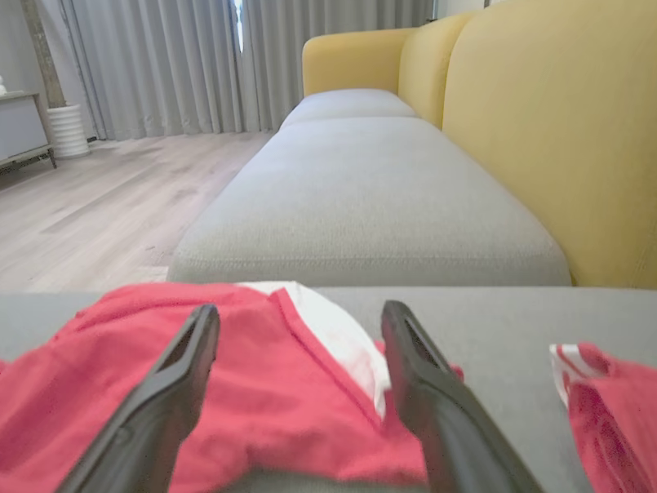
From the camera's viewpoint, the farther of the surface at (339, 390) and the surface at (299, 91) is the surface at (299, 91).
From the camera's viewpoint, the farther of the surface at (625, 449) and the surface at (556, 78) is the surface at (556, 78).
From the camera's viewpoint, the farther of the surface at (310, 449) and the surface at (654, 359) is the surface at (654, 359).
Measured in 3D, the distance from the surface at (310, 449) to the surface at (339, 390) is 4.5 centimeters.
